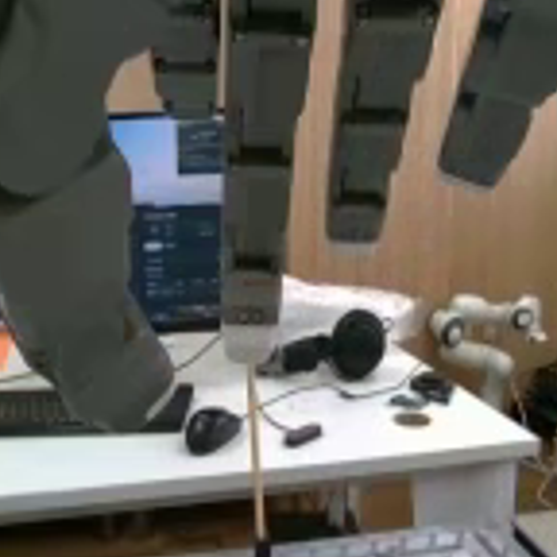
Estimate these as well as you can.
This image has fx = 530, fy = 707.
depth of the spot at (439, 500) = 766 mm
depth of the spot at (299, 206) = 2528 mm
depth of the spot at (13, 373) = 1079 mm
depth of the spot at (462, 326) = 2555 mm
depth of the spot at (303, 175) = 2525 mm
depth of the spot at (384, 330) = 1042 mm
